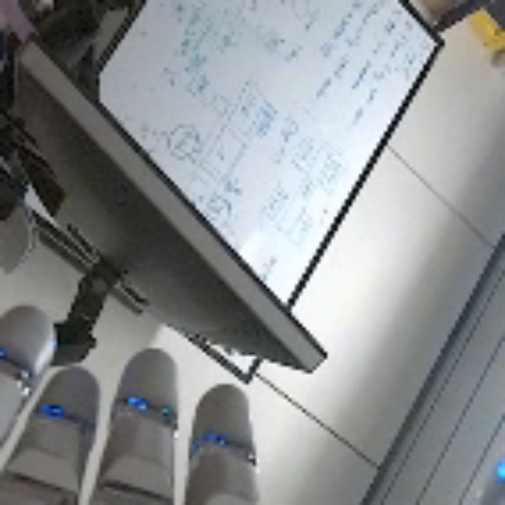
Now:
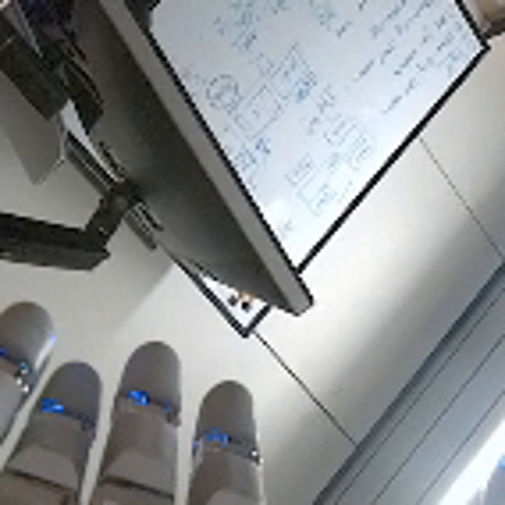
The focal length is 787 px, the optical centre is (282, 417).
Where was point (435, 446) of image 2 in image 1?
[460, 453]
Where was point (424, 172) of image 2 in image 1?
[399, 179]
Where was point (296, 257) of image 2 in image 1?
[284, 293]
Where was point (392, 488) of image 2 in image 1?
[425, 503]
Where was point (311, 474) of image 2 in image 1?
[338, 501]
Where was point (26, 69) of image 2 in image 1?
out of view
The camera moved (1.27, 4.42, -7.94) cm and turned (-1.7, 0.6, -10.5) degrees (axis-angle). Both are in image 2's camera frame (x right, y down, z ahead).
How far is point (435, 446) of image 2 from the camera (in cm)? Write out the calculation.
Same point in image 1: (460, 453)
Lens distortion: small
Corrected for the turn = (460, 453) rotated by (1.7, -0.6, 10.5) degrees = (444, 461)
Shift in y = 461 - 446 = 15 px
Pixels from centre = 461 - 417 = 44 px
Depth = (focal length · move down - pixels from centre · move ahead) / shift = (787 · 4.42 - 44 · (-7.94)) / 15 = (3478.54 - (-349.36)) / 15 = 3827.9 / 15 = 255.2 cm
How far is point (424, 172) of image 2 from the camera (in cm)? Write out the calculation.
Same point in image 1: (399, 179)
Lens distortion: small, but non-square pixels can throw off triangulation
Depth ≈ 272.7 cm
